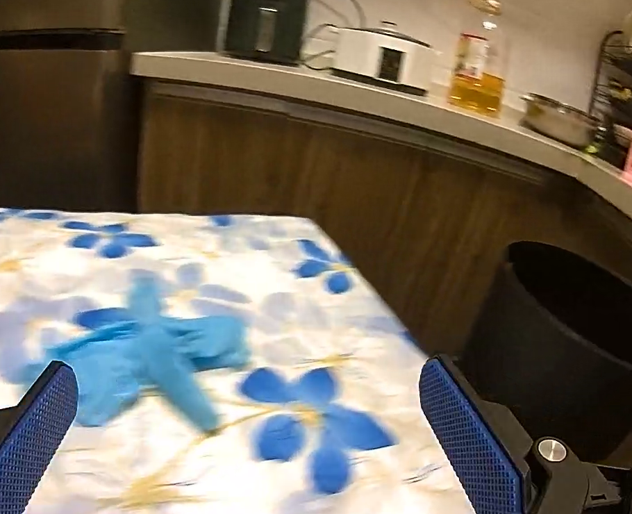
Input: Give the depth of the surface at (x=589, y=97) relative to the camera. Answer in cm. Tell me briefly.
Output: From the lens, the surface at (x=589, y=97) is about 120.3 centimetres away.
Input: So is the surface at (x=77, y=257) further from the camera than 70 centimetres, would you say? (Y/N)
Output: N
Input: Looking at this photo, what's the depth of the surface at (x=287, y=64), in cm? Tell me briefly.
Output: From the viewpoint of this photo, the surface at (x=287, y=64) is 107.1 centimetres away.
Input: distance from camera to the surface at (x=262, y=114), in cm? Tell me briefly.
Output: The surface at (x=262, y=114) sits 81.8 centimetres from the camera.
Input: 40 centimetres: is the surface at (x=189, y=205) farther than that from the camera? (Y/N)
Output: Y
